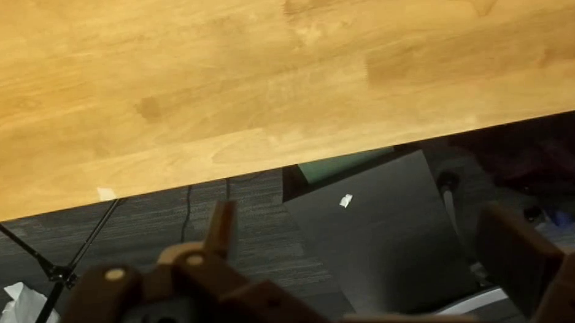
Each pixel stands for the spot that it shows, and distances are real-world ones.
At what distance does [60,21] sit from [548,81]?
59.1cm

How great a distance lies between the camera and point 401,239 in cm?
108.4

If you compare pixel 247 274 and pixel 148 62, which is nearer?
pixel 148 62

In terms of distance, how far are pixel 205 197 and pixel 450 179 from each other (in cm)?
83.5

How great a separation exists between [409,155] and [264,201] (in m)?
0.77

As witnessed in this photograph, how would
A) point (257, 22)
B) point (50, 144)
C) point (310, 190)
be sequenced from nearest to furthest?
point (257, 22), point (50, 144), point (310, 190)

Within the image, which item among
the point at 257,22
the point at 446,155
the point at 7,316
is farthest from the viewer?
the point at 7,316

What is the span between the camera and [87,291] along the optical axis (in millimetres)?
99

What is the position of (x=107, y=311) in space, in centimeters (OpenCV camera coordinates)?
(-3.8, 3.1, 9.3)

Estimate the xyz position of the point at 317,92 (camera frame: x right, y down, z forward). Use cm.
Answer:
(3.8, -8.7, 57.2)

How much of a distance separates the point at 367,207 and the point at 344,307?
1.10 metres

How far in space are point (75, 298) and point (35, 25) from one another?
518mm

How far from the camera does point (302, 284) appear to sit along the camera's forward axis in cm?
188.9

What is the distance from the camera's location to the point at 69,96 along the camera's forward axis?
566 mm

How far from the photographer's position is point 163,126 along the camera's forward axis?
0.59 meters

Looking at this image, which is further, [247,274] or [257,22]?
[247,274]

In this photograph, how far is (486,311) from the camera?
4.179ft

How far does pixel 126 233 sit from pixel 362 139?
1305 mm

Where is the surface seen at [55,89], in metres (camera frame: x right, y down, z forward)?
(-0.293, -0.092, 0.560)

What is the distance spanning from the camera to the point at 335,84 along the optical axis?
0.57 meters

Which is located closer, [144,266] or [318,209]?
[318,209]

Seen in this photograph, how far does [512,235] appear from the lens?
14.1 cm

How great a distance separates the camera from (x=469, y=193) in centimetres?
160.3
